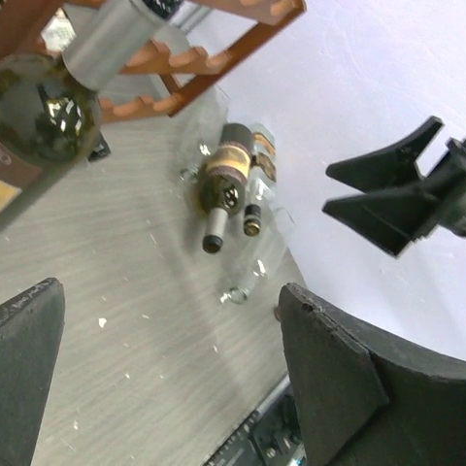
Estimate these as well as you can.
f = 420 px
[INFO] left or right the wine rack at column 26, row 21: left
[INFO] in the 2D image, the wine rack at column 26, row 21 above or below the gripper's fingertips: above
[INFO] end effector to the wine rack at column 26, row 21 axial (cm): 22
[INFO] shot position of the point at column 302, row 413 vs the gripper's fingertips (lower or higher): lower
